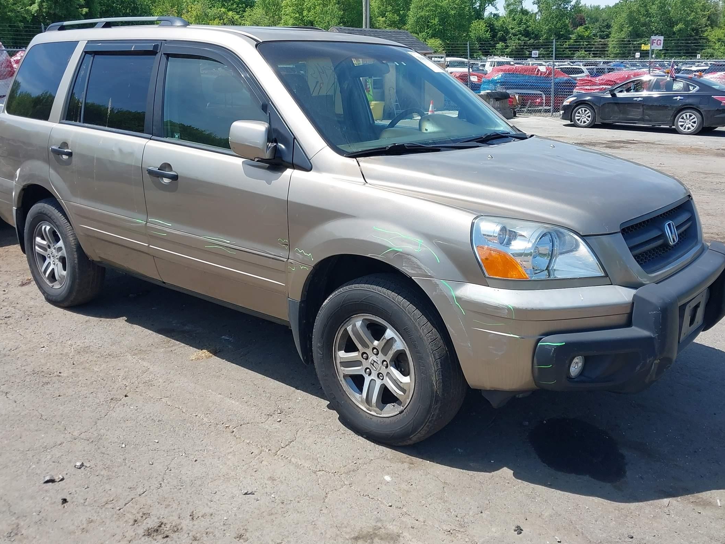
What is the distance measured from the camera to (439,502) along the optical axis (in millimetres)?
3218

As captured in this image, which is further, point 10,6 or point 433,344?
point 10,6

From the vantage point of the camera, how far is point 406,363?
3522 millimetres

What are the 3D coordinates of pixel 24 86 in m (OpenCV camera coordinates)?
(-2.60, -1.43, 5.63)

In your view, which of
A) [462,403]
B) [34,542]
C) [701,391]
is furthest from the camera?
[701,391]

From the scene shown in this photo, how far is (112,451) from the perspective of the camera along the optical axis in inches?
143

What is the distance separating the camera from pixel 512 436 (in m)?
3.80

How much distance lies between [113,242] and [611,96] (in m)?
17.8

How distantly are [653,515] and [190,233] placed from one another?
9.24 feet

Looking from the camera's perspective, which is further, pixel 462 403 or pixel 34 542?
pixel 462 403

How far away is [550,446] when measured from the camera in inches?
145

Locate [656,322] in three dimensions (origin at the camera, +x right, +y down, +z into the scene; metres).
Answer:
(1.25, 0.22, 3.09)

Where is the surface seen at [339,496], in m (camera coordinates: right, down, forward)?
(-0.10, 1.00, 3.26)

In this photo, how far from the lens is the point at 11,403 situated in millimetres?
4144

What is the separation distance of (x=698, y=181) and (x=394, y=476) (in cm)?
940

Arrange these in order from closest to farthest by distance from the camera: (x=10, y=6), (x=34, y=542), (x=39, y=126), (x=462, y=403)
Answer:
(x=34, y=542) → (x=462, y=403) → (x=39, y=126) → (x=10, y=6)

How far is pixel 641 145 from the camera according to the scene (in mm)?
16107

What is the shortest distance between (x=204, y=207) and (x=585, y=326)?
2.21m

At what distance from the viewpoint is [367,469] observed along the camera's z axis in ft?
11.4

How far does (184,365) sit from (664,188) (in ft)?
9.93

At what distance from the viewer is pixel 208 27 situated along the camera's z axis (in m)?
4.33

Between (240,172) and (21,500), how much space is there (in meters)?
1.89
